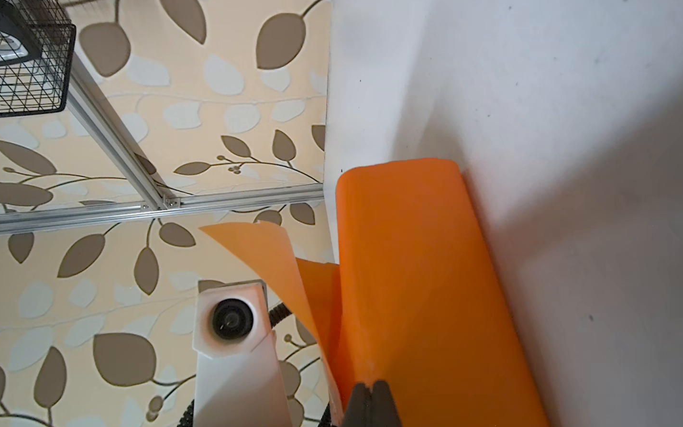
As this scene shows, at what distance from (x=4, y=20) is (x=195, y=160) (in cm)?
43.2

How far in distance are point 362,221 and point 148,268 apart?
2.781 feet

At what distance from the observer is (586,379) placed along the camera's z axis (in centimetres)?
9.7

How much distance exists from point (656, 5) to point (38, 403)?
996 millimetres

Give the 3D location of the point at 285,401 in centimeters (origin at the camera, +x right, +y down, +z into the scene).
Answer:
(-3.0, 9.9, 18.4)

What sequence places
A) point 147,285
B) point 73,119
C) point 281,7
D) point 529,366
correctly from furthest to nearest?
1. point 147,285
2. point 73,119
3. point 281,7
4. point 529,366

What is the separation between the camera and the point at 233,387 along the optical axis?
18.0cm

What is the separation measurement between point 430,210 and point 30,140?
2.671 feet

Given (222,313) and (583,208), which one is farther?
(222,313)

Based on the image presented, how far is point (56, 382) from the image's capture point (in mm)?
714

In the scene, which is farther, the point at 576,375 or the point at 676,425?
the point at 576,375

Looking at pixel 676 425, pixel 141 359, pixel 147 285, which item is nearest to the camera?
pixel 676 425

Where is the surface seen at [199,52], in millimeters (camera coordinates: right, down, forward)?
(-228, -246, 550)

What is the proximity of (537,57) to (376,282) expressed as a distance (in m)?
0.091

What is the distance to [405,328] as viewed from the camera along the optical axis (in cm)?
11.5

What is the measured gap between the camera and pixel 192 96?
62.0cm

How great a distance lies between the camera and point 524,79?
0.107 m

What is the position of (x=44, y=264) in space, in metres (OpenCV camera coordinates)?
(-0.681, 0.110, 0.817)

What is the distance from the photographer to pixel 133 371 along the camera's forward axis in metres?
0.730

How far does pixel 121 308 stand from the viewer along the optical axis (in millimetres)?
784

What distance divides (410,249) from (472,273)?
1.07 inches

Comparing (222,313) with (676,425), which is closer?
(676,425)

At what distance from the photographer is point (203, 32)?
0.522 metres
